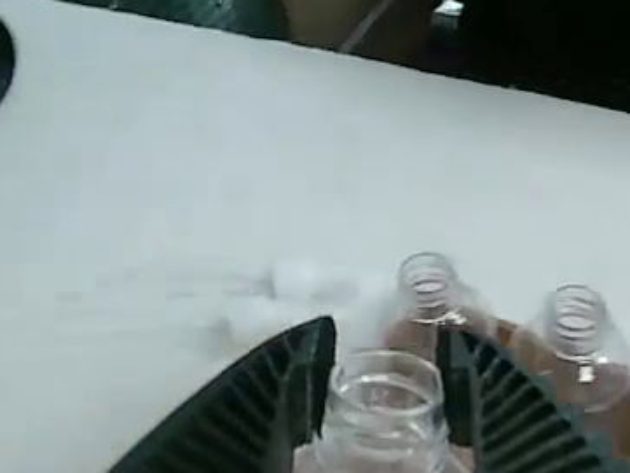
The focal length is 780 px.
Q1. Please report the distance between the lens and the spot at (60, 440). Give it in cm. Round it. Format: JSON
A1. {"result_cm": 37}

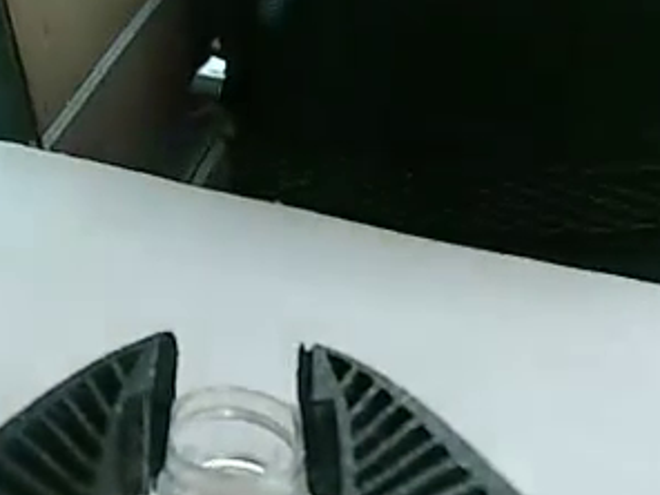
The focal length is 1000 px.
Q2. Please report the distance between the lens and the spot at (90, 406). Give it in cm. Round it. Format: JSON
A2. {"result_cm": 12}

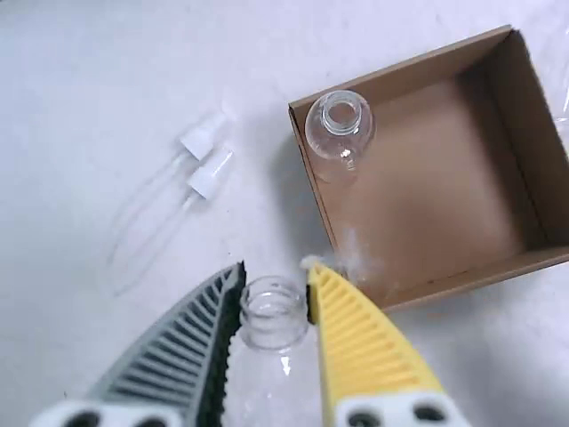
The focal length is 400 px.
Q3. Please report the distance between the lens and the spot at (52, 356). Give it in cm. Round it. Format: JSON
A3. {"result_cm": 34}

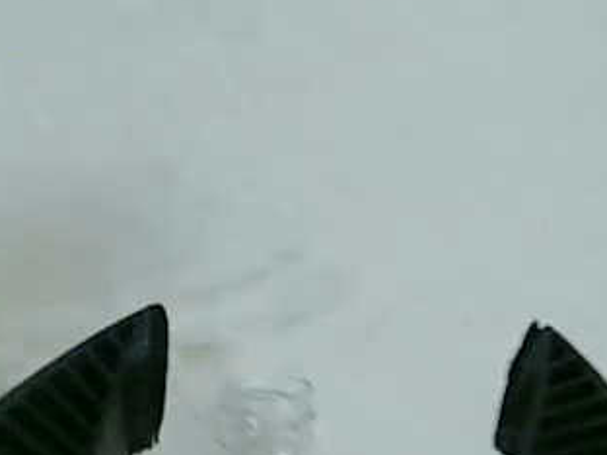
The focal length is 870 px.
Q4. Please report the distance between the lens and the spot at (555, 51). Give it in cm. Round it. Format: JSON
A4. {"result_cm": 25}

